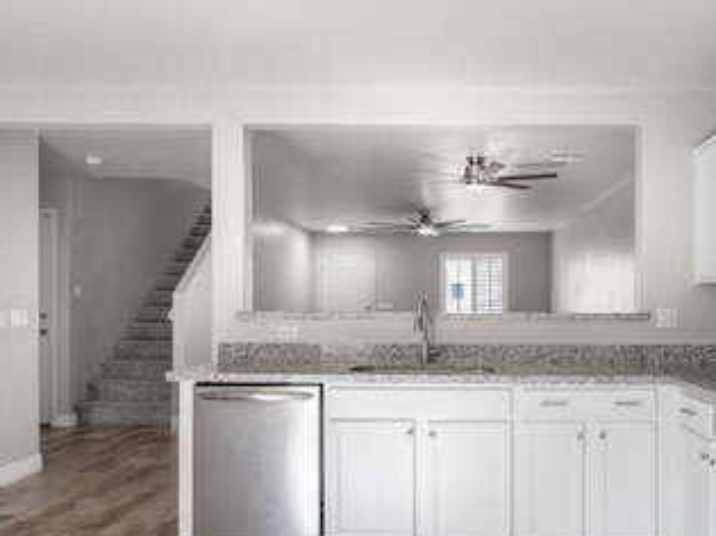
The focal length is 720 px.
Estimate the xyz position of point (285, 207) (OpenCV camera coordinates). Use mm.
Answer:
(-892, -770, 9733)

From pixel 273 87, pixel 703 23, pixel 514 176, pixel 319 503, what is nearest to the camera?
pixel 703 23

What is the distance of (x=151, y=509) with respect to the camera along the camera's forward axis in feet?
14.4

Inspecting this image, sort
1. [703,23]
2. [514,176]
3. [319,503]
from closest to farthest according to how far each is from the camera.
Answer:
[703,23]
[319,503]
[514,176]

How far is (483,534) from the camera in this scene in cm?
328

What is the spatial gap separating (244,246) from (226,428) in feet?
3.55

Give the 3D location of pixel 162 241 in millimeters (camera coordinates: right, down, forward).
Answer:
(-2223, -288, 8941)

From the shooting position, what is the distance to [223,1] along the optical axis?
2.96 meters

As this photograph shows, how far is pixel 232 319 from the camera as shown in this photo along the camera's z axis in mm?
4073

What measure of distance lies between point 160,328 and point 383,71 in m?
5.19

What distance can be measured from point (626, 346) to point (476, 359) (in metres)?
0.81

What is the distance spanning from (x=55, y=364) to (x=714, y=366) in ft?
19.0

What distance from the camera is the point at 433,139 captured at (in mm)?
5719

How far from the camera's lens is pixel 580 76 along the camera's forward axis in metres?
3.57

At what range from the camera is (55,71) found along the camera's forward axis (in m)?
3.96

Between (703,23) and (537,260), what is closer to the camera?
(703,23)

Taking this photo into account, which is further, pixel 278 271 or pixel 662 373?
pixel 278 271

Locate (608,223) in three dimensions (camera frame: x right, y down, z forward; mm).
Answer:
(3139, -556, 8732)

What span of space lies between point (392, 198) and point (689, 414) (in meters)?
6.37

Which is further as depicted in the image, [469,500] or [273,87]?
[273,87]

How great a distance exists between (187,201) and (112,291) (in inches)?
79.0

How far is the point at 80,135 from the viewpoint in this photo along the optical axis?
18.1 feet

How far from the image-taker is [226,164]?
162 inches
